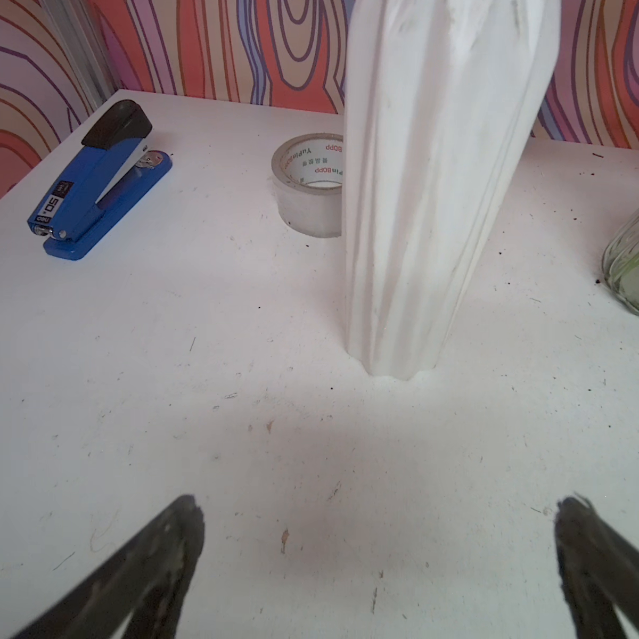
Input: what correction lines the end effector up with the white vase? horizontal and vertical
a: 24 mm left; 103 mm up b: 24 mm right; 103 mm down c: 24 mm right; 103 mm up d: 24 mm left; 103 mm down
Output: c: 24 mm right; 103 mm up
